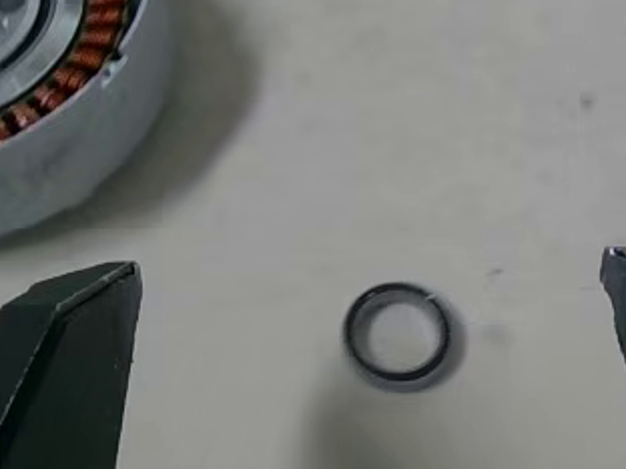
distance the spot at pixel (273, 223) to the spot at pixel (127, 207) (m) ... 0.031
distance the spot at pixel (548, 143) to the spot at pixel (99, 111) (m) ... 0.090
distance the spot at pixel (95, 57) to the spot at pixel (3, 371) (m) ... 0.102
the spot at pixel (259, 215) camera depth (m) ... 0.160
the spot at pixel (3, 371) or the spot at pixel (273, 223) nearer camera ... spot at pixel (3, 371)
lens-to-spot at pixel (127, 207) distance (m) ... 0.164
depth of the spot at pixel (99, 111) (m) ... 0.149
